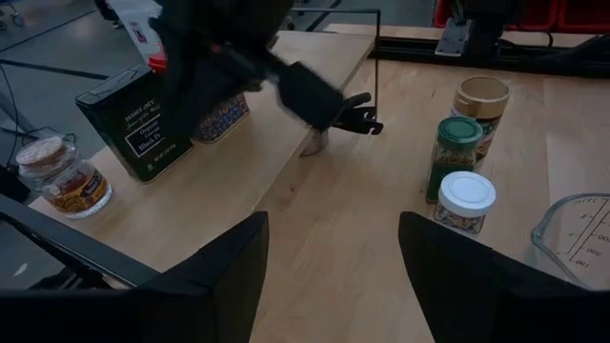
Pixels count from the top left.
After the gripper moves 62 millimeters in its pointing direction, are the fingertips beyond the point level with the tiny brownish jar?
nope
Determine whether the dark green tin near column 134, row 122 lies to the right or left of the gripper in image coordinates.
left
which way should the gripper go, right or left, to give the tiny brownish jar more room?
right
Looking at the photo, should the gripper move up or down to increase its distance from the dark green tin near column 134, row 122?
down
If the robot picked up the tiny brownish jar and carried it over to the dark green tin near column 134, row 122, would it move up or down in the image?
up
